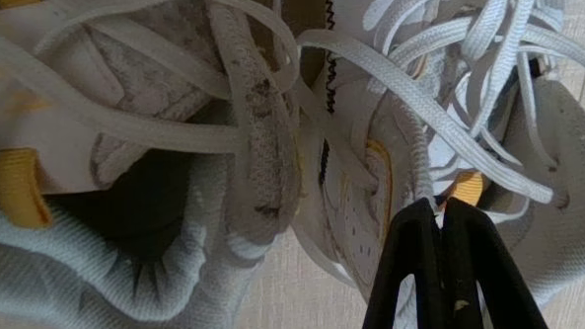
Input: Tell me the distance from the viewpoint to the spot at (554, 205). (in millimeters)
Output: Roughly 163 millimeters.
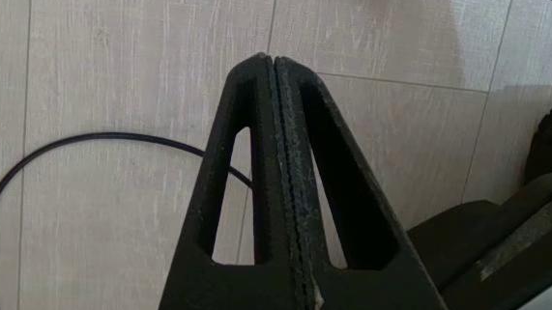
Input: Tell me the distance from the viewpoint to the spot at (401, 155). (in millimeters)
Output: Roughly 596 millimeters.
